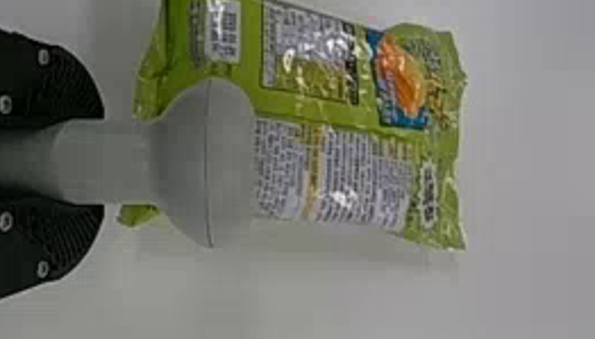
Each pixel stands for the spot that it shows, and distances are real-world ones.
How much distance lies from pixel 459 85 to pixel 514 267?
152 millimetres

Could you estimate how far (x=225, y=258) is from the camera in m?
0.301

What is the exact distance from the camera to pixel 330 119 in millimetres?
291

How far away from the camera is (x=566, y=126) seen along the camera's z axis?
1.537 feet

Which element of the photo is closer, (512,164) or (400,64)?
(400,64)

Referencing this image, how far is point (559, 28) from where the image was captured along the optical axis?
49.4 centimetres

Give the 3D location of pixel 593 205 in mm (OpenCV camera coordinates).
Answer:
(263, 32, 462)

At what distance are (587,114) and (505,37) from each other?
0.370 ft

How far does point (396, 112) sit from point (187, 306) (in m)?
0.176

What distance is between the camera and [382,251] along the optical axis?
354 millimetres

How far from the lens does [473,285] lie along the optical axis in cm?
38.4

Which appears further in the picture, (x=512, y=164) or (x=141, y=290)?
(x=512, y=164)

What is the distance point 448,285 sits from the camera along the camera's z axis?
1.228 feet

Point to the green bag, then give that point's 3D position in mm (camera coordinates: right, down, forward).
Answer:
[334,117], at (21, -31, 294)

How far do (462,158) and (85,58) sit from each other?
11.39 inches

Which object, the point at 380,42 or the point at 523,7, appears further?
the point at 523,7

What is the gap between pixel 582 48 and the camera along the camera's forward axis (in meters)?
0.503

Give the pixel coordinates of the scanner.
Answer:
(216, 162)

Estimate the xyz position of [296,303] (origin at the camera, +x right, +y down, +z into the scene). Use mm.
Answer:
(-2, 85, 317)
